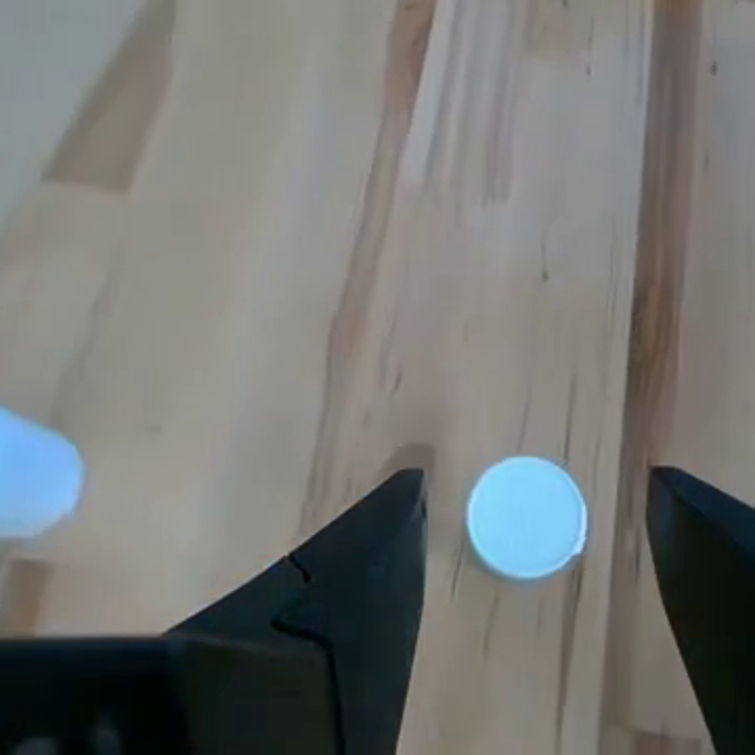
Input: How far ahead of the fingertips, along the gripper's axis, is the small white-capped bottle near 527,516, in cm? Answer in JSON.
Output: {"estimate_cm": 3.2}
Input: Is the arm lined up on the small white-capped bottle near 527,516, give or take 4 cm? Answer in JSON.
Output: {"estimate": true}
